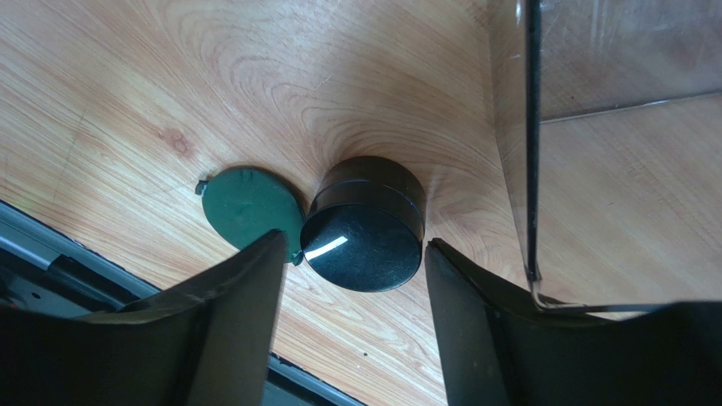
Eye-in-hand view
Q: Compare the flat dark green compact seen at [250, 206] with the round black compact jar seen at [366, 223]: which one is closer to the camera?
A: the round black compact jar
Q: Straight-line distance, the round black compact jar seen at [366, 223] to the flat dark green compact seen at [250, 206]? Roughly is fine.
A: around 0.07 m
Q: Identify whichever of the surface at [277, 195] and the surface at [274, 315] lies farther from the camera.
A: the surface at [277, 195]
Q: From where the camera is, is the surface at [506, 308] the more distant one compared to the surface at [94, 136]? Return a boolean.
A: false
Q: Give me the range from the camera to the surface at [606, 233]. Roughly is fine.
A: around 0.15 m
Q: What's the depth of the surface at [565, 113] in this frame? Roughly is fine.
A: around 0.12 m
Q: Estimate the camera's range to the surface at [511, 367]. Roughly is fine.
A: around 0.07 m
